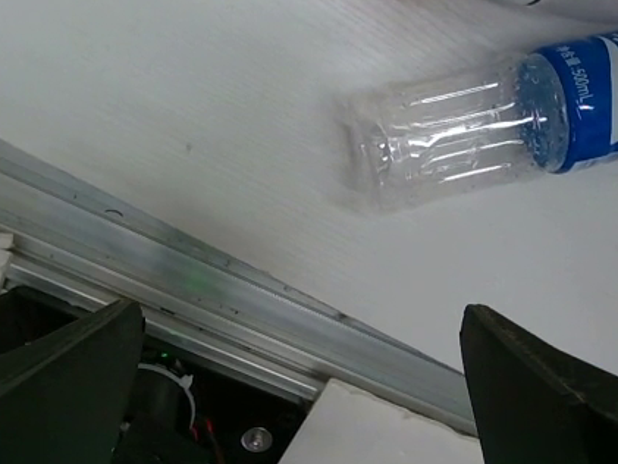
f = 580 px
which farther pixel <109, 444> vs pixel <175, 284> ... pixel <175, 284>
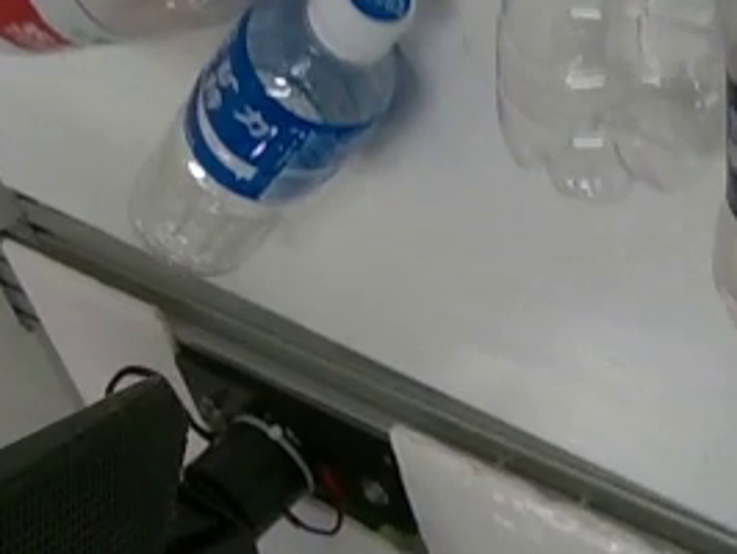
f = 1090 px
which farther pixel <139, 73> vs pixel <400, 164> ... pixel <139, 73>
